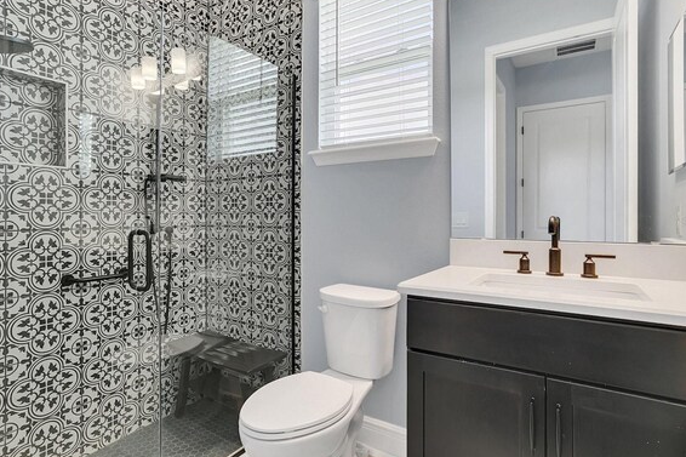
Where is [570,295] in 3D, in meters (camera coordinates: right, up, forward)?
(0.67, -0.20, 1.09)

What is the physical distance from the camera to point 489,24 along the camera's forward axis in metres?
1.55

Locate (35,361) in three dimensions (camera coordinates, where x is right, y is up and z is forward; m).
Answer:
(-1.30, -0.56, 1.55)

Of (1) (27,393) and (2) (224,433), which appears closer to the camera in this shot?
(1) (27,393)

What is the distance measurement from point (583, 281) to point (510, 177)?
497mm

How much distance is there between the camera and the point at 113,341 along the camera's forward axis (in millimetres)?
1787

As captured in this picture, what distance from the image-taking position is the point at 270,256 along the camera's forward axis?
210 centimetres

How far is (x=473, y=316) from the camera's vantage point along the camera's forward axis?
112 cm

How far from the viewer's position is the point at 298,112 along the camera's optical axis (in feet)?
6.87

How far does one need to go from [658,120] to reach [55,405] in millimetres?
2636

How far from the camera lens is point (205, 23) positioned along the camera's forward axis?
8.11 ft

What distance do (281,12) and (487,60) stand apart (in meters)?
1.26

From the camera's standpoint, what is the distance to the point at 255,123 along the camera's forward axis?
204 centimetres

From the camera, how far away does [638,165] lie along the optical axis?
1331 millimetres

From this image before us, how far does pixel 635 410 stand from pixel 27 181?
220 centimetres

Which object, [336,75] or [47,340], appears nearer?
[47,340]

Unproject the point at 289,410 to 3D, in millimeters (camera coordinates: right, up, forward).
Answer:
(-188, -632, 1287)

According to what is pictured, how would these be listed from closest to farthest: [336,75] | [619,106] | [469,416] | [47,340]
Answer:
1. [469,416]
2. [619,106]
3. [47,340]
4. [336,75]

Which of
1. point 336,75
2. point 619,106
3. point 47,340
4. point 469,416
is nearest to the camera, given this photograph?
point 469,416

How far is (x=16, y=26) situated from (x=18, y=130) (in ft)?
1.46

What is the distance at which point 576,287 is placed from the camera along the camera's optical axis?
1.27m

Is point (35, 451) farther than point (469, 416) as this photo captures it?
Yes

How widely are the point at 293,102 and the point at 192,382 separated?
5.22ft
